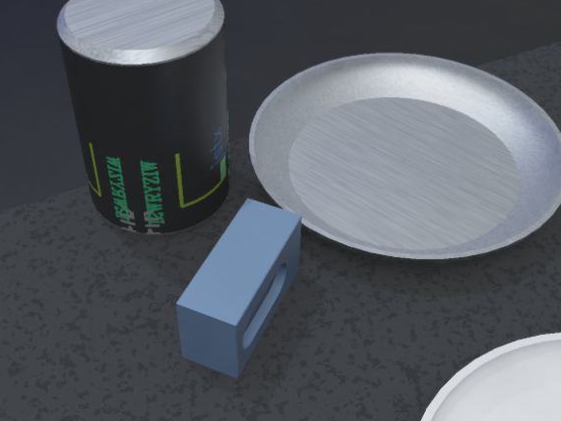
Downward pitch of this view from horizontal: 45°
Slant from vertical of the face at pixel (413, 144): 90°
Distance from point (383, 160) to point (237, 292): 150 mm
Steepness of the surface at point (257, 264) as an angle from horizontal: 0°
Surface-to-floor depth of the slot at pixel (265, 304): 5 mm
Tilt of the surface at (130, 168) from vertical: 0°
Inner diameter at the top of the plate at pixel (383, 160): 162 mm
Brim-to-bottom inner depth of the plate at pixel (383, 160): 17 mm
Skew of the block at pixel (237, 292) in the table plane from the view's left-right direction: 66°
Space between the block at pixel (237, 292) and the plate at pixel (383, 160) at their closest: 11 mm
